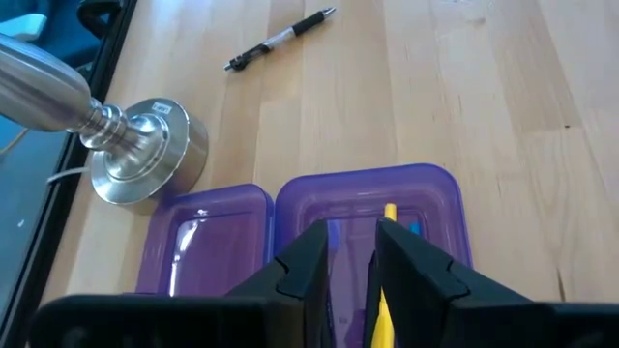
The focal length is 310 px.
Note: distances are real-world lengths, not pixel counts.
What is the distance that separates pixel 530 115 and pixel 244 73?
0.973ft

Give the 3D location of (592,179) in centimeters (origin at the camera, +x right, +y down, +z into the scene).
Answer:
(20.9, 0.1, 23.1)

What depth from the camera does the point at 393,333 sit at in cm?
22.8

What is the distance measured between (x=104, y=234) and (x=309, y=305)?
36.0cm

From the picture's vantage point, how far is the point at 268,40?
370mm

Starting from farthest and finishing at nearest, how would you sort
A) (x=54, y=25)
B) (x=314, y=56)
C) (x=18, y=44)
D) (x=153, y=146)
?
(x=54, y=25) → (x=314, y=56) → (x=153, y=146) → (x=18, y=44)

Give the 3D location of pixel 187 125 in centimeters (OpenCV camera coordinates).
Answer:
(-13.0, -5.4, 32.3)

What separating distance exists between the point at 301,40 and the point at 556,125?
0.884 feet

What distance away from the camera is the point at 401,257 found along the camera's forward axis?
7.7 cm

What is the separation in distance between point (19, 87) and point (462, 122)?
0.342 m

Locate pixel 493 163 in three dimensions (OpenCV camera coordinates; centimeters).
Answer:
(14.9, -1.1, 25.5)

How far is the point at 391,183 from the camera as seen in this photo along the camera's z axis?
0.260m

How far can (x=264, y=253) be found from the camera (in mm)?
253

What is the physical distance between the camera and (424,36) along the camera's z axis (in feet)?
1.055

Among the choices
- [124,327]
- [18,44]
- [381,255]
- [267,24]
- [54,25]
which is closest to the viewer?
[124,327]

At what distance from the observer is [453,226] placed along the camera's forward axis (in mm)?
244

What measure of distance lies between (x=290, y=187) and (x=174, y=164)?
12.9 centimetres

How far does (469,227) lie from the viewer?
243 millimetres

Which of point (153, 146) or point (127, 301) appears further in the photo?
point (153, 146)

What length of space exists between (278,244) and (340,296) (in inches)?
2.57

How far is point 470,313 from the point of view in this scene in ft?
0.163

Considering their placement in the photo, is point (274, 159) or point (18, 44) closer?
point (18, 44)

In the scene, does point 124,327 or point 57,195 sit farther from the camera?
point 57,195
